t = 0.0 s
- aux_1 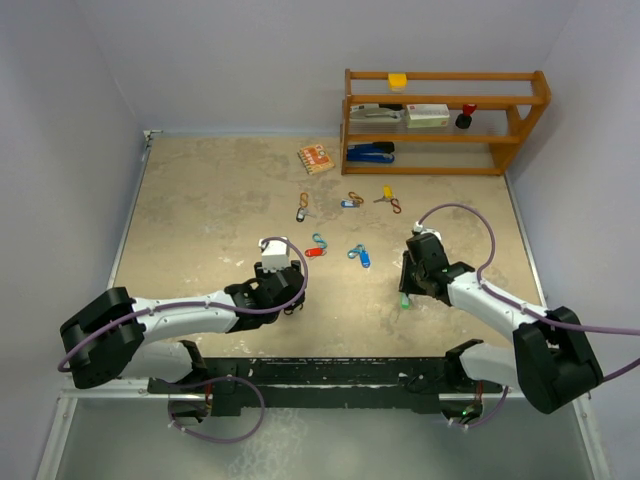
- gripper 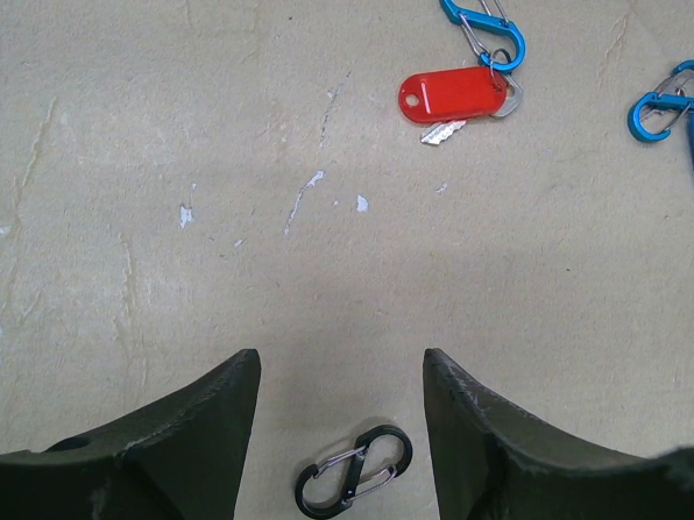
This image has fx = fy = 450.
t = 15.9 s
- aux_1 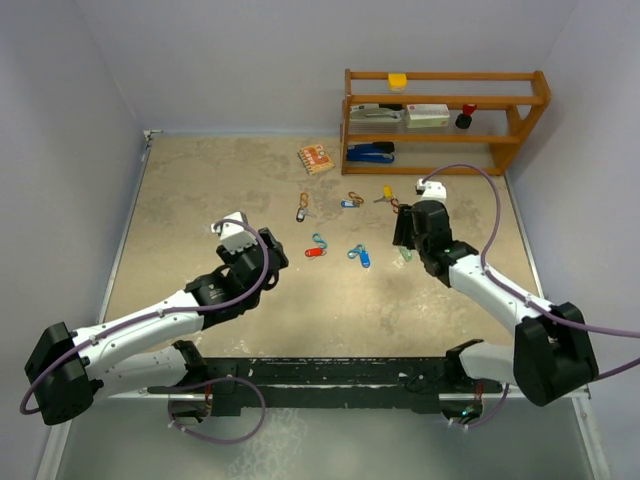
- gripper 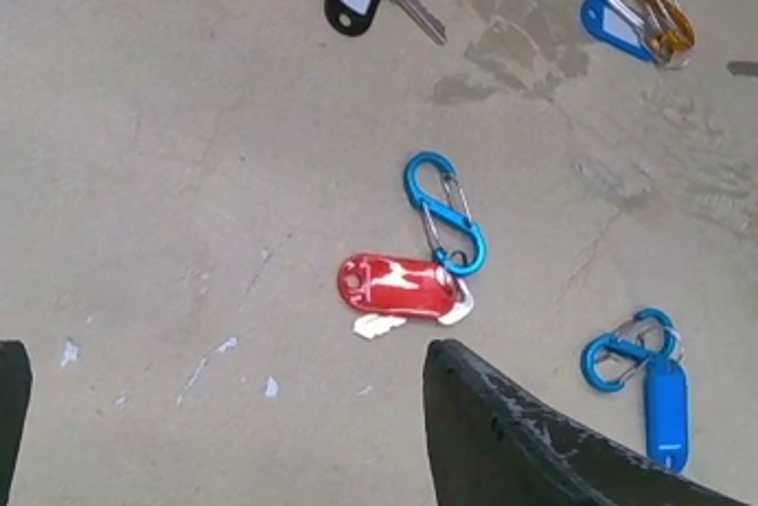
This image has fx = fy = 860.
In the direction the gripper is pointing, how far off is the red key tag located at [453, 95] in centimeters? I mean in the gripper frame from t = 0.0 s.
About 11.1cm.
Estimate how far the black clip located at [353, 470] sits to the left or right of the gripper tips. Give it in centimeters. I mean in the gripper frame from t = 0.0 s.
0.3cm to the right.
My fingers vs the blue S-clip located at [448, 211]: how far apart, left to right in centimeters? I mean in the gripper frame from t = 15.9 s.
7.9cm to the right.
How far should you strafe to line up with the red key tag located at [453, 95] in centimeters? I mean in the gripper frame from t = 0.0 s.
4.7cm to the right.
